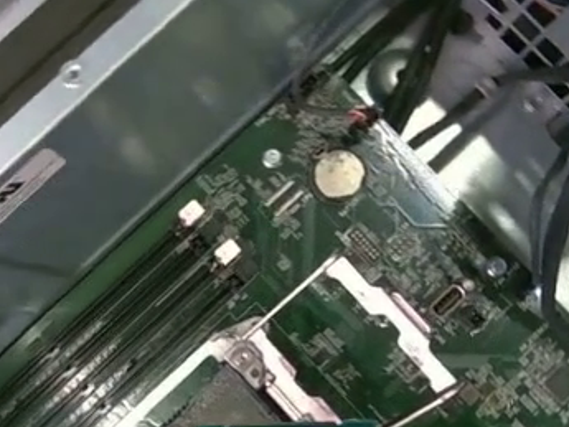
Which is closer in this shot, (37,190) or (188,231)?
(37,190)

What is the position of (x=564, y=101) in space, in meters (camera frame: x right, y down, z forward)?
(0.117, -0.047, 0.285)

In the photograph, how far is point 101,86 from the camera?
0.123 meters

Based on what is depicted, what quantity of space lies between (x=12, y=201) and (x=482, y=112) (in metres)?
0.207

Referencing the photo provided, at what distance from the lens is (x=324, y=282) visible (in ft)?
0.872

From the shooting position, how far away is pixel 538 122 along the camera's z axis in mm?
292

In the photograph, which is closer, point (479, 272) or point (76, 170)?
point (76, 170)

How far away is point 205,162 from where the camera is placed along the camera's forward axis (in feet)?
0.885

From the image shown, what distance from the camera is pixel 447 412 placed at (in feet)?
0.853

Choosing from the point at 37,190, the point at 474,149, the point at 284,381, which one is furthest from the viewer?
the point at 474,149

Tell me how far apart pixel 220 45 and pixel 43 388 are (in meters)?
0.155

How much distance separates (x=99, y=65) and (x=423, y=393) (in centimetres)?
19.3

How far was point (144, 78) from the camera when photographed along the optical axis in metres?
0.162

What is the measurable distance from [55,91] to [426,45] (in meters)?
0.203

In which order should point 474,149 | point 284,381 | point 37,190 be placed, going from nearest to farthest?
point 37,190 → point 284,381 → point 474,149

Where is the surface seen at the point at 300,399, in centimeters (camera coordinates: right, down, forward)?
(0.6, 7.3, 25.1)

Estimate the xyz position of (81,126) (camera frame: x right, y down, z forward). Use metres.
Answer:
(-0.049, -0.021, 0.156)

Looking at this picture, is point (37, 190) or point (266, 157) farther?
point (266, 157)

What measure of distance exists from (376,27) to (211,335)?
15.2cm

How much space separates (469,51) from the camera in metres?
0.299

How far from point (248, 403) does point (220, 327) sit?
32 millimetres

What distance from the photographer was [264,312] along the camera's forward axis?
0.262m

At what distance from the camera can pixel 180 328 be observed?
258mm
